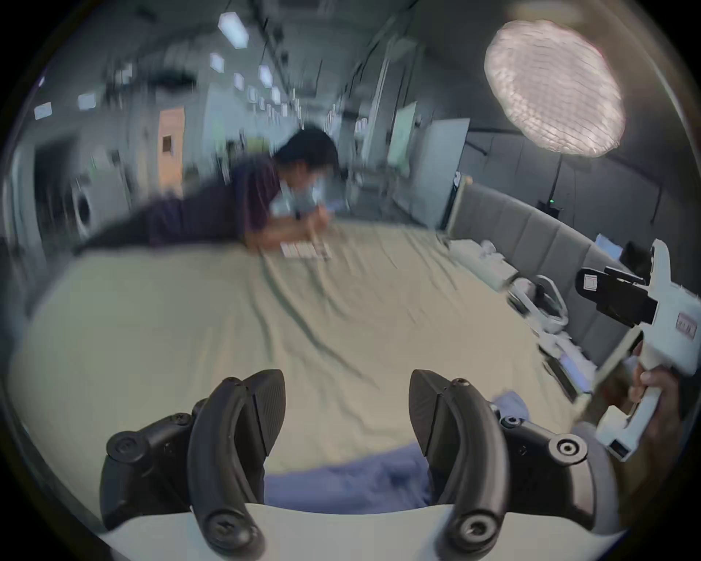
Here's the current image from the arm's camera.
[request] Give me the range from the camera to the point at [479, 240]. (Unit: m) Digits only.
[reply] 0.953
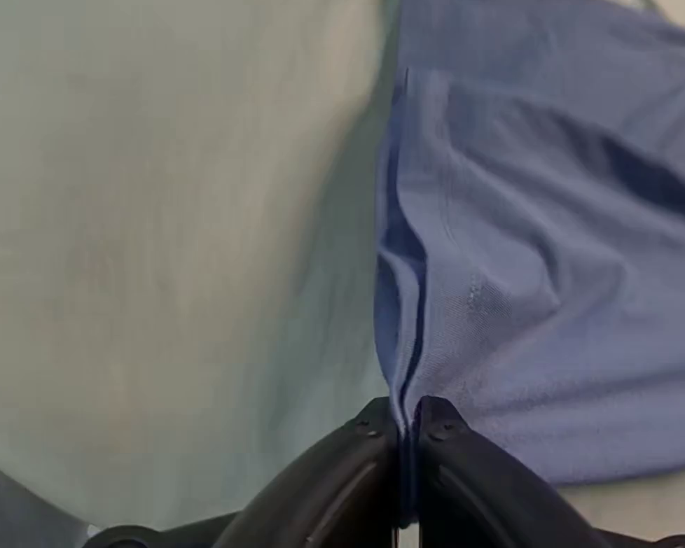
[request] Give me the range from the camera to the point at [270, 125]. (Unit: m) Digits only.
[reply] 0.197
